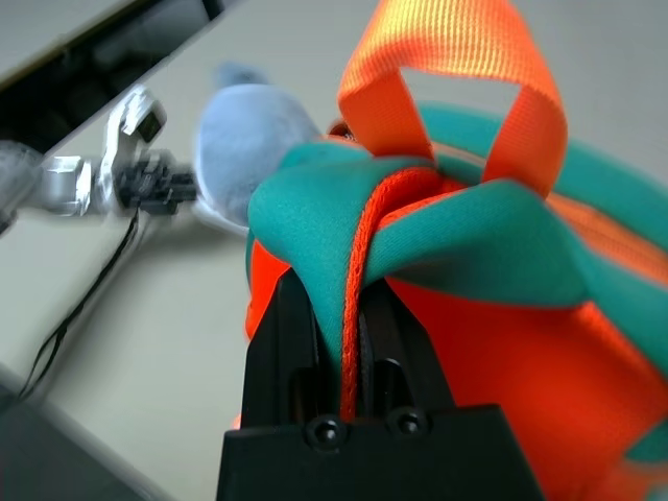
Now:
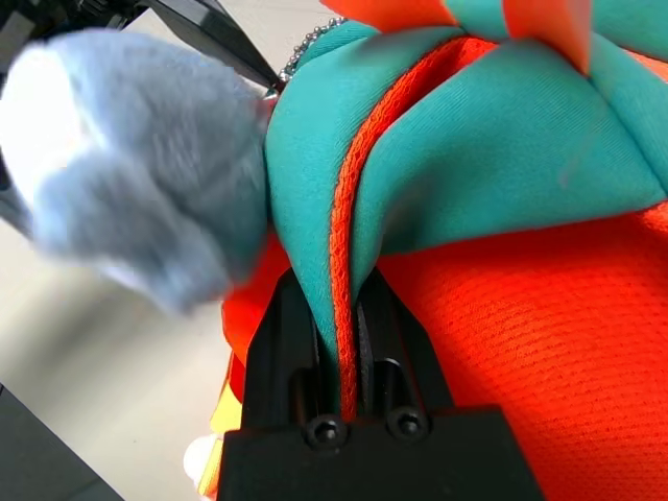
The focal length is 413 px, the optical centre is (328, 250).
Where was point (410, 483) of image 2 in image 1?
on the gripper
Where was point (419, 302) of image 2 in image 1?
hidden
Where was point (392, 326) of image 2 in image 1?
on the gripper
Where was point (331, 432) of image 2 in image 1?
on the gripper
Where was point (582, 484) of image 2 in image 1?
hidden
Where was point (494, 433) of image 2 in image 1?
on the gripper
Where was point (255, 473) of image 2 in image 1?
on the gripper
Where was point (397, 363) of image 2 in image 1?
on the gripper
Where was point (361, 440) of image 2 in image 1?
on the gripper
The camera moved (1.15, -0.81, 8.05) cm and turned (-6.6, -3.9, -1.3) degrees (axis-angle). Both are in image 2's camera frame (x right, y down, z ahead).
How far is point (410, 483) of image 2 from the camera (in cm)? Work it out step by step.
Same point in image 1: it moves with the camera, so can't triangulate
Estimated depth ≈ 5.7 cm
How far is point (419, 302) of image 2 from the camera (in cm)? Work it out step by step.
Same point in image 1: hidden, so can't triangulate
Estimated depth ≈ 12.6 cm
